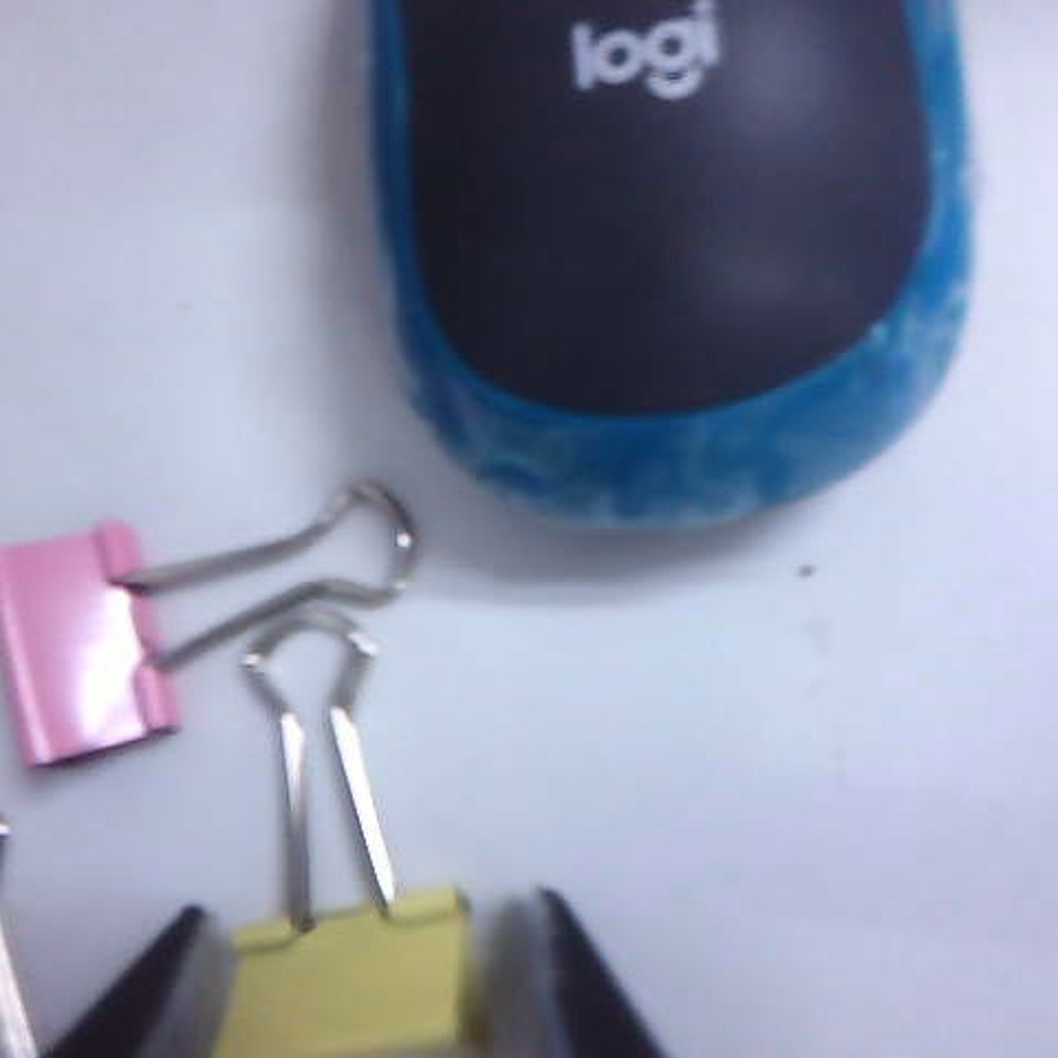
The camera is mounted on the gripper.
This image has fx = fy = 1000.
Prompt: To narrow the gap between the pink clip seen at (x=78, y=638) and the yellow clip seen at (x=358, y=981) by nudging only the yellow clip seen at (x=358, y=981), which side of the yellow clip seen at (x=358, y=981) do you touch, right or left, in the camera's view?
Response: Right.

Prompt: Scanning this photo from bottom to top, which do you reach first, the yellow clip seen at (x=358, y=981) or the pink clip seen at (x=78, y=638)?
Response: The yellow clip.

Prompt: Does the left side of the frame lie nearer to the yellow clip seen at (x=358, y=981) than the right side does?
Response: Yes.

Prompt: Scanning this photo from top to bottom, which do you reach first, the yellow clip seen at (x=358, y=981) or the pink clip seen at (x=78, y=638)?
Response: The pink clip.

